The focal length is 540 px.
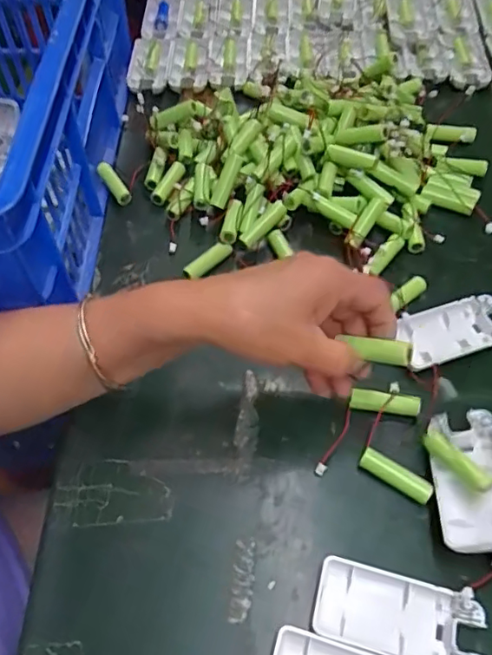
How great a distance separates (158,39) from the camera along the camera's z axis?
2.219ft

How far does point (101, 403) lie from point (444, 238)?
32.1cm

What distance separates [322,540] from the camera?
343 mm

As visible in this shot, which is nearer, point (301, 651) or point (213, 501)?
point (301, 651)

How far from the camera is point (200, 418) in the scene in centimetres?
39.0

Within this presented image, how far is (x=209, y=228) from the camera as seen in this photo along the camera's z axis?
50.5 centimetres

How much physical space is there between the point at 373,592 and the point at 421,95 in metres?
0.511

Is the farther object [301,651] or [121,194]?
[121,194]

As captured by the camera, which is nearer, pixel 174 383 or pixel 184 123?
pixel 174 383

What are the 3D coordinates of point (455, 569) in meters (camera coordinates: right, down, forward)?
(0.129, 0.149, 0.329)

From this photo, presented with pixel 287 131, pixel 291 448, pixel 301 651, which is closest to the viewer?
pixel 301 651

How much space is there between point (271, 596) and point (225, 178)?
362 mm

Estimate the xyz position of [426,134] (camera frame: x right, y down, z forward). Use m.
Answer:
(0.185, -0.198, 0.575)

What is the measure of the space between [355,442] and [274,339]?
13.0cm

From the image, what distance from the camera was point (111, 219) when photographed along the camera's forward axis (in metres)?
0.516

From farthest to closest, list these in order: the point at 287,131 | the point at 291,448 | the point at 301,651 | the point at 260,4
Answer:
1. the point at 260,4
2. the point at 287,131
3. the point at 291,448
4. the point at 301,651

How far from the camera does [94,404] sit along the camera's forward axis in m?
0.391

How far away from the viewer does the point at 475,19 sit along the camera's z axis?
704mm

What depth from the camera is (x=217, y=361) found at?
42.2cm

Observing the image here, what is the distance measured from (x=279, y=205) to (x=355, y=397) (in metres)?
0.197

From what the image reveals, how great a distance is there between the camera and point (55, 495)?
1.163 ft

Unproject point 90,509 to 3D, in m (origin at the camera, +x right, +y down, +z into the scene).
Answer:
(-0.104, 0.122, 0.350)

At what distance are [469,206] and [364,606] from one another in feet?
1.204
